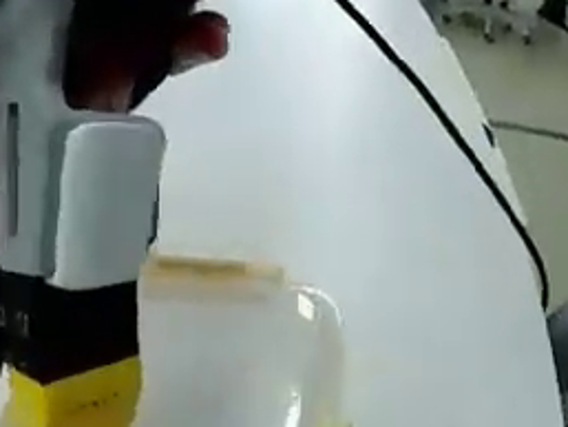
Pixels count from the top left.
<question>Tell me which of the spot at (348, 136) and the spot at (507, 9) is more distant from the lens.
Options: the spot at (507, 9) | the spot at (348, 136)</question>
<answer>the spot at (507, 9)</answer>
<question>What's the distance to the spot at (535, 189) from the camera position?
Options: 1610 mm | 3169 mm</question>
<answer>1610 mm</answer>
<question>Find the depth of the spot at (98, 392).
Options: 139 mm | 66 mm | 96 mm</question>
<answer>96 mm</answer>
